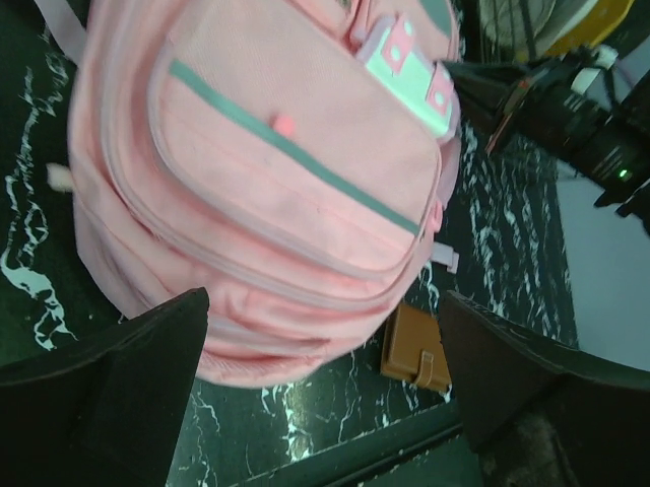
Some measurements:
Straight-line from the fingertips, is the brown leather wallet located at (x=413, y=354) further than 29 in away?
No.
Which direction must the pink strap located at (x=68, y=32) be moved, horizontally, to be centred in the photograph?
right
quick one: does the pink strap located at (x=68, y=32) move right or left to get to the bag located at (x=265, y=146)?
right
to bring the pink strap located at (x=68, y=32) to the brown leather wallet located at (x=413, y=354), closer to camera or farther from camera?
farther
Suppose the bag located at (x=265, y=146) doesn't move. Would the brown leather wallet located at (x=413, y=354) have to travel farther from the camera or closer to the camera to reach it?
closer
